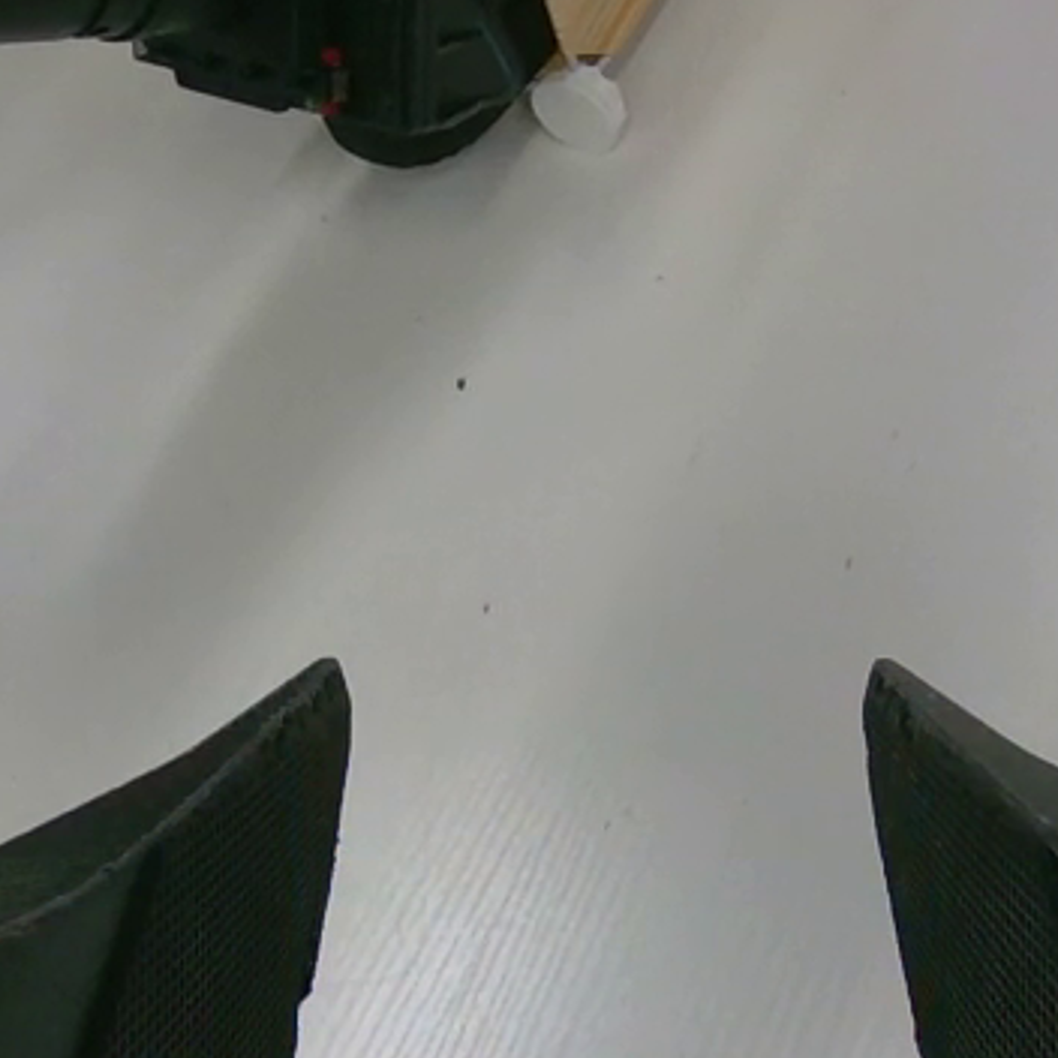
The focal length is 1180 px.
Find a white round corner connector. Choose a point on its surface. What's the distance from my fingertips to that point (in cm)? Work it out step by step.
Where the fingertips would meet: pixel (601, 690), depth ≈ 14.9 cm
White round corner connector: pixel (578, 103), depth ≈ 43.9 cm
Ahead = object depth - fingertip depth = 43.9 - 14.9 = 29.0 cm
Right of the fingertips ≈ -1.2 cm
Down from the fingertips ≈ -17.9 cm
Distance = sqrt(ahead^2 + right^2 + down^2) = sqrt(29.0^2 + (-1.2)^2 + (-17.9)^2) = 34.1 cm
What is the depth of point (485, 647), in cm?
38.7
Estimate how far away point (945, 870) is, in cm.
11.2
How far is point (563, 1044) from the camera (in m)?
0.334
